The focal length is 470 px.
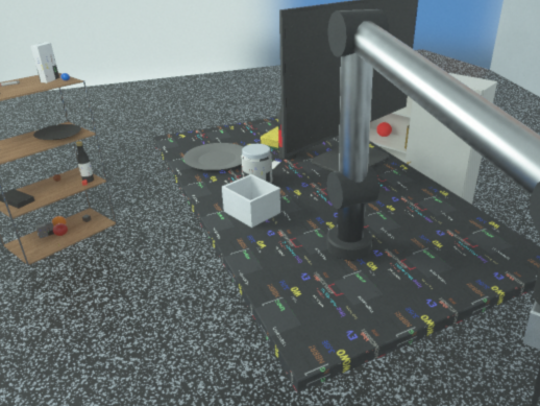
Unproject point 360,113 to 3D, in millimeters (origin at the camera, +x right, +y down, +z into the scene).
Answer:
(173, -172, 881)

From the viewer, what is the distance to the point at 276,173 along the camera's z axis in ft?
4.605

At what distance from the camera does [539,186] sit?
1.556ft

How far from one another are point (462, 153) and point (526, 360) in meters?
0.920

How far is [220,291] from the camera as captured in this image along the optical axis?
230.5cm

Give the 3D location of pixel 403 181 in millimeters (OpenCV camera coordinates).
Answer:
(392, -64, 1339)

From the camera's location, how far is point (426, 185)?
51.69 inches

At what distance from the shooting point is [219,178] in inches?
54.50

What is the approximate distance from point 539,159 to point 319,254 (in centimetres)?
61.0

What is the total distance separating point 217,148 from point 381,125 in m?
1.171

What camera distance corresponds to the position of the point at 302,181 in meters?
1.358

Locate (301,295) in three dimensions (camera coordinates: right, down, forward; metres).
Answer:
(0.063, 0.185, 0.932)

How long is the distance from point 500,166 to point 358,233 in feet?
1.623

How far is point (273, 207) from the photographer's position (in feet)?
3.880

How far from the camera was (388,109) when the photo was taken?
4.969 feet

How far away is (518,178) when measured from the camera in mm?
516

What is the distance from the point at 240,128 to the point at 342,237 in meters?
0.832
